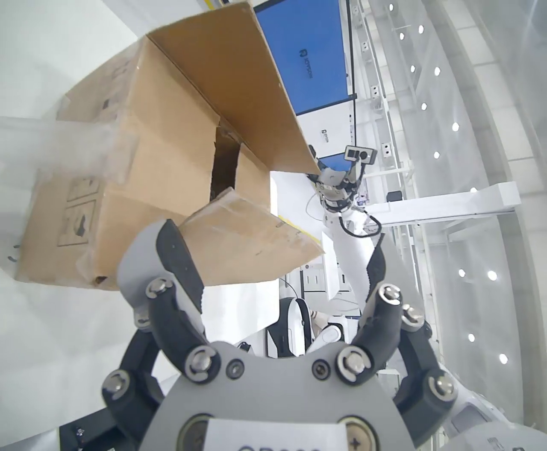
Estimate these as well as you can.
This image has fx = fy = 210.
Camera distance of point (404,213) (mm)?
Its depth is about 5175 millimetres.
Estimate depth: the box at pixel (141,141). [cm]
The box at pixel (141,141) sits about 17.1 centimetres away.
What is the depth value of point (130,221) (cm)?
It's about 15.7 centimetres away.
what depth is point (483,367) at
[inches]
Depth: 164.6 inches.
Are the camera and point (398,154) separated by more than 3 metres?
Yes
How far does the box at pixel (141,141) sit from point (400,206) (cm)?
I'd say 604.9 centimetres.
